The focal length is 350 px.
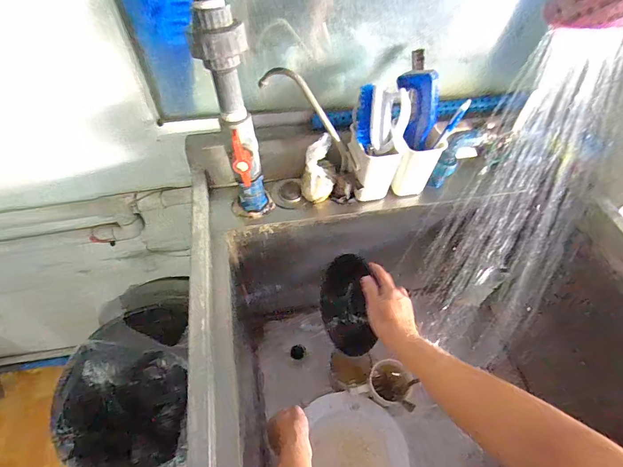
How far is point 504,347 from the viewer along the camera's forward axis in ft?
2.827

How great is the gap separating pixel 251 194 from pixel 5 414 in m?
1.467

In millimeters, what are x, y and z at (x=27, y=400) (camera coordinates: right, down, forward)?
(-1098, 646, 1362)

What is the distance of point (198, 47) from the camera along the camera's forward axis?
0.419 metres

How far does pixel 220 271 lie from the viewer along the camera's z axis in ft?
1.829

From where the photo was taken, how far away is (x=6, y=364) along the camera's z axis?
130.9 centimetres

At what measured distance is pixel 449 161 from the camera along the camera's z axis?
62.2cm

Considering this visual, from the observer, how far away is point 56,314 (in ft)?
4.605

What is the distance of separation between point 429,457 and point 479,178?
24.45 inches

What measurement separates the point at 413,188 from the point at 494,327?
47.2 cm

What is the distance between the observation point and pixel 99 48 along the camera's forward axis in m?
1.006

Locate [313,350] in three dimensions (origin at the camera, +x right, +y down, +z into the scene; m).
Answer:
(0.004, 0.289, 0.866)

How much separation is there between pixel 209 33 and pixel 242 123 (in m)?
0.128

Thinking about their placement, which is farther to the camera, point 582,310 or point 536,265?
point 536,265

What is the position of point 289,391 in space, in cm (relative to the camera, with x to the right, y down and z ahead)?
(-5.4, 38.2, 85.3)

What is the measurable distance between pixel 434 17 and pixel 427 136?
0.180 m

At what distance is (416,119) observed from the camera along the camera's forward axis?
570 mm

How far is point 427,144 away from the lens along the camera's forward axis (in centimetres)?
58.1

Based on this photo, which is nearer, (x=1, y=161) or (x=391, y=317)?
(x=391, y=317)

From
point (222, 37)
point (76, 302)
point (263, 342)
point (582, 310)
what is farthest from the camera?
point (76, 302)

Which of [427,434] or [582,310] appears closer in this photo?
[582,310]

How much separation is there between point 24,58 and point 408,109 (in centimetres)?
100.0

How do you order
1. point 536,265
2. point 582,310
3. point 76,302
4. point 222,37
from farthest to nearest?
point 76,302 → point 536,265 → point 582,310 → point 222,37
